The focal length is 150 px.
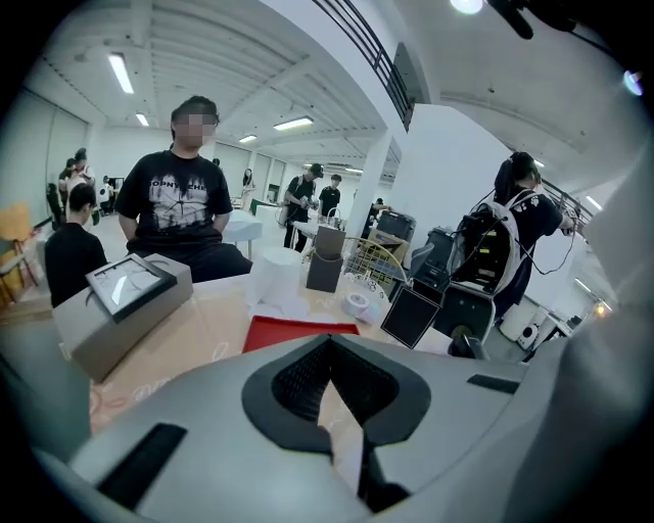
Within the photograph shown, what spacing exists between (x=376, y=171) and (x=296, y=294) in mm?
2568

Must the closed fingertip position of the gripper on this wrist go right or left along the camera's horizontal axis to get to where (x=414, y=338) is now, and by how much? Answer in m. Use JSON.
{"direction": "right", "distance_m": 0.165}

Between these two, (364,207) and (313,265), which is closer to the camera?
(313,265)

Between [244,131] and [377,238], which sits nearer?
[377,238]

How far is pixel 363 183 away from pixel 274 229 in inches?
91.70

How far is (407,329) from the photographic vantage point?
0.909ft

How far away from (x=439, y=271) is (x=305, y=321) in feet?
7.720

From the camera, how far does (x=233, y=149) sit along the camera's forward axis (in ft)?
12.656

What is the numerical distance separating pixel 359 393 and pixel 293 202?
2.211m

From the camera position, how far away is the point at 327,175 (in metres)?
4.917

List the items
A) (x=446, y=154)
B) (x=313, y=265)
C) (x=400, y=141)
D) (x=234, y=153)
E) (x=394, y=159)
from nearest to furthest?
(x=313, y=265), (x=446, y=154), (x=400, y=141), (x=394, y=159), (x=234, y=153)

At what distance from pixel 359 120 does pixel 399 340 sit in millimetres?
3423

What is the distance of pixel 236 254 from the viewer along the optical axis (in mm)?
616

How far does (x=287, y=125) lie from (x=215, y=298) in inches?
136.89

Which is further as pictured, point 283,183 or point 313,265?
point 283,183

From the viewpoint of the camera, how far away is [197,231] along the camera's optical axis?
53.8 centimetres

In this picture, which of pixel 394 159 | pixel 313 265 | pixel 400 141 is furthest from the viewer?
pixel 394 159

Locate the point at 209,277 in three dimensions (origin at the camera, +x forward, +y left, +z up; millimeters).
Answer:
(530, 472, -66)

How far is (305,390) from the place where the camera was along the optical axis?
0.074 m

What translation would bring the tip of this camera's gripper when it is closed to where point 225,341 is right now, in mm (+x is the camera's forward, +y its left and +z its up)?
(89, 168, -73)

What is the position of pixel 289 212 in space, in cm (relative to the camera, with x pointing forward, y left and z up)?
(212.4, 54.7, 68.9)

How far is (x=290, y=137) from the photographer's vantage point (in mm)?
3612

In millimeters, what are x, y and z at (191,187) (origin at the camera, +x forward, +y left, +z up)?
(504, 592, 320)

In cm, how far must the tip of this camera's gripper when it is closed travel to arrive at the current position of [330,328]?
19.1

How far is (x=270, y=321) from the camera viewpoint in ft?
0.838

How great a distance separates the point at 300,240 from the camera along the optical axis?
224.9cm

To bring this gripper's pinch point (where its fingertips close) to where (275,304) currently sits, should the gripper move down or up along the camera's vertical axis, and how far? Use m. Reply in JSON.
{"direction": "down", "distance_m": 0.039}
